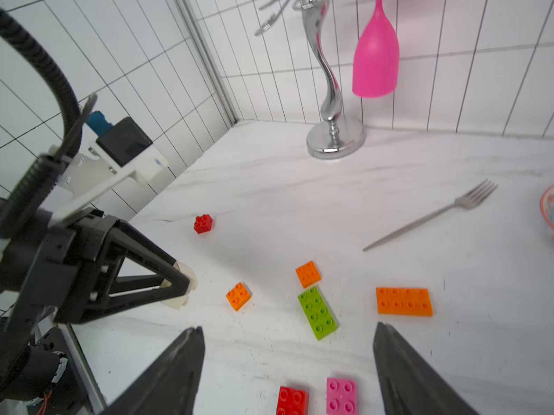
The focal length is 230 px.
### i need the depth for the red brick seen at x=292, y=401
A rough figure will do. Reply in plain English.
Seen from the camera, the red brick seen at x=292, y=401 lies at a depth of 26 cm.

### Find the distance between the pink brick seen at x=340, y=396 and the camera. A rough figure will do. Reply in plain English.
The depth at the pink brick seen at x=340, y=396 is 25 cm.

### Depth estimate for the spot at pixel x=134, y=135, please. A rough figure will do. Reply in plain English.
In this image, the depth of the spot at pixel x=134, y=135 is roughly 19 cm.

